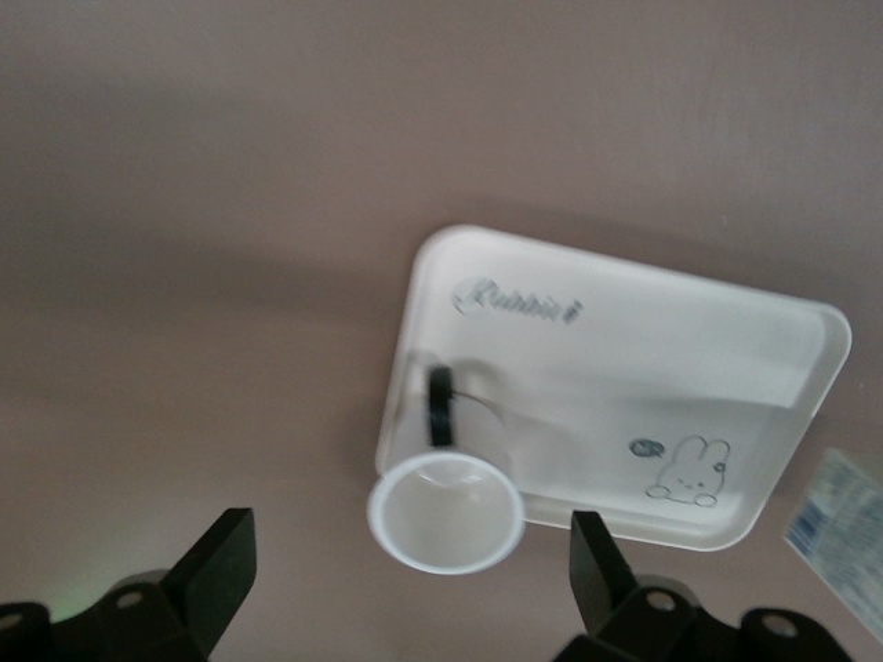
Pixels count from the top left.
Does the TCP fall short of the cup after 0.13m along its heading?
=> yes
Would you need to slide right to line up with the tray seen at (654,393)?
=> yes
Looking at this frame, should the TCP go left to align with the cup?
=> no
By how much should the gripper move forward to bring its tips level with the tray?
=> Projected onto the approach axis, the distance from the fingertips to the tray comes to 0.233m.
